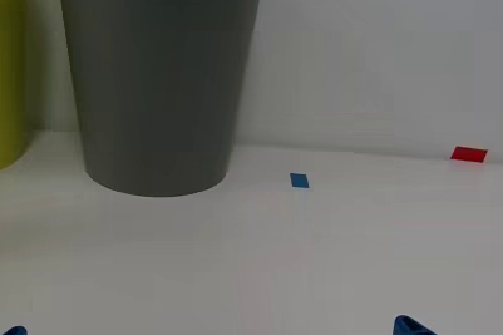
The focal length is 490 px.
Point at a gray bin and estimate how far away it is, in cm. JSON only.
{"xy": [157, 59], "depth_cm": 41.6}
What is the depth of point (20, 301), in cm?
33.1
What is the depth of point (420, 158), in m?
0.642
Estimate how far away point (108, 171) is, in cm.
48.6
